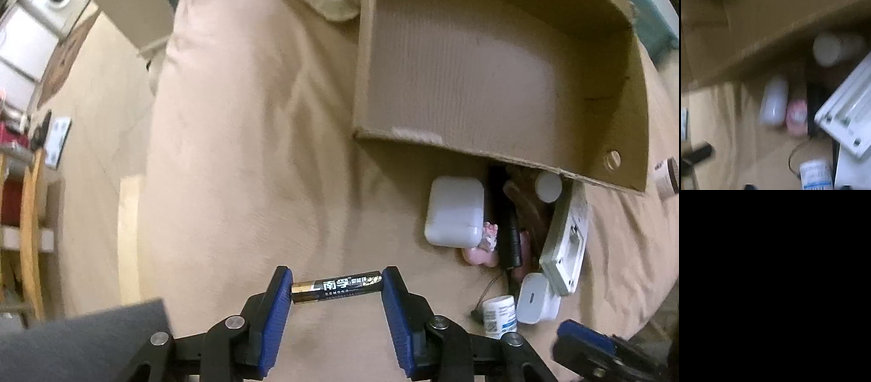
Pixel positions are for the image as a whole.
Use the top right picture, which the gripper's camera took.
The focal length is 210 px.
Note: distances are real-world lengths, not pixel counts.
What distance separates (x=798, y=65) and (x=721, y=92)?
0.16m

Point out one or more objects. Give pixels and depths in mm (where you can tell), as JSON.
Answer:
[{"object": "white-capped bottle", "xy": [834, 48], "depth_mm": 161}, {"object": "small white pill bottle", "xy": [816, 188], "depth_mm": 160}, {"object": "white charger plug", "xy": [868, 170], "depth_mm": 134}, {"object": "box", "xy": [834, 0]}]

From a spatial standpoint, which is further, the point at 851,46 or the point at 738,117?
the point at 738,117

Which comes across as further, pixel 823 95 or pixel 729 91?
pixel 729 91

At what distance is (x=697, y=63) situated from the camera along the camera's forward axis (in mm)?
271

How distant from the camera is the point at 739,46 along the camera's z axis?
30.7 cm

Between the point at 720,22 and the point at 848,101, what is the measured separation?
25.3cm

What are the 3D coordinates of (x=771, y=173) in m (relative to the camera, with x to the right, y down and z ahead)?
(-0.006, 0.089, 0.229)

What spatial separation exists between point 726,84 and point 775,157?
0.509ft

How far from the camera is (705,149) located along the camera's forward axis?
223 mm

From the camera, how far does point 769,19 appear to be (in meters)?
0.26

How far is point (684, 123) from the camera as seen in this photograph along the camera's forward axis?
1639 millimetres

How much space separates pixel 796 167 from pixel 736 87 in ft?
0.51

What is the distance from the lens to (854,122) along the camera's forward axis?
138mm

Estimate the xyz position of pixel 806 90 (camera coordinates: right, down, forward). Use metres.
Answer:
(0.031, -0.005, 0.215)

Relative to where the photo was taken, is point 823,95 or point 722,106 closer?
point 823,95

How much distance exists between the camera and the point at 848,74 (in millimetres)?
184

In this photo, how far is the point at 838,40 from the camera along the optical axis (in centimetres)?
15.8
